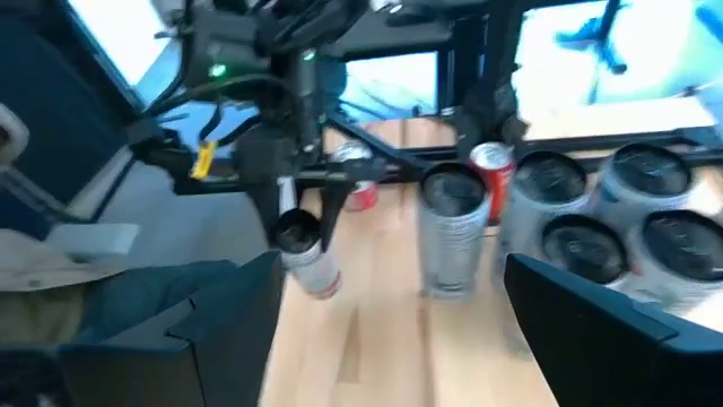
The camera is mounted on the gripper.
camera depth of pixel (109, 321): 0.8 m
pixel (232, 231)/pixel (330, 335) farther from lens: Pixel (232, 231)
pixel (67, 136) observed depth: 2.1 m
